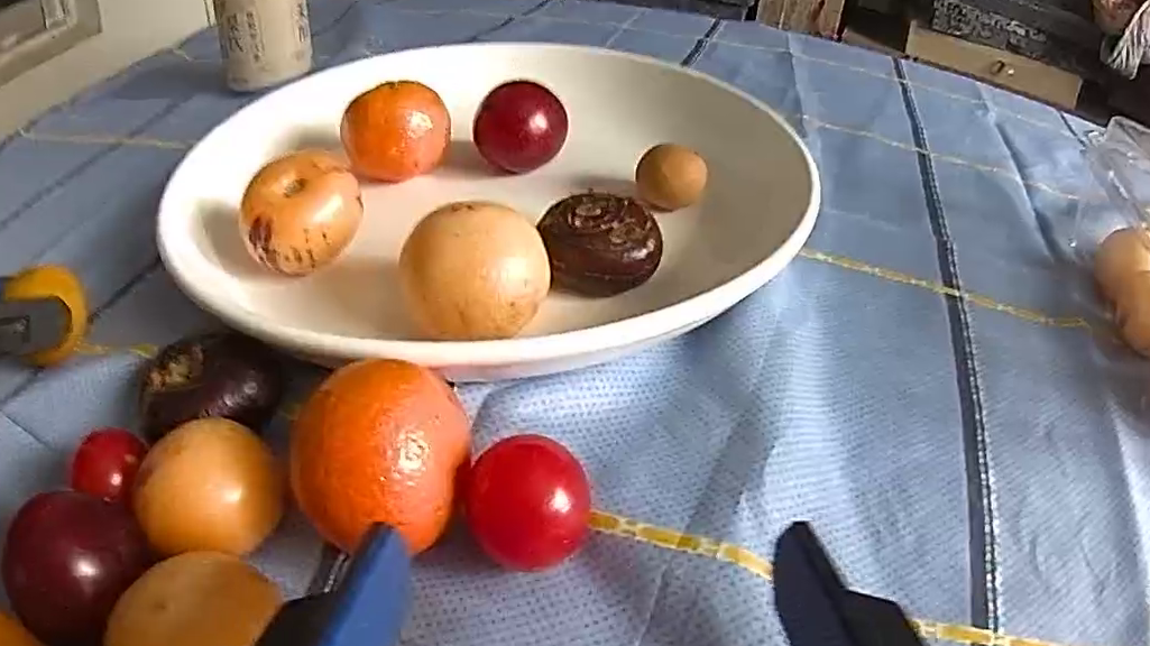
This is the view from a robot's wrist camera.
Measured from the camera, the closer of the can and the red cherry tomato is the red cherry tomato.
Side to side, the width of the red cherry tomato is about 3.0 cm.
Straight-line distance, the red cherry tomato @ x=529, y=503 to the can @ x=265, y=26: 39.4 cm.
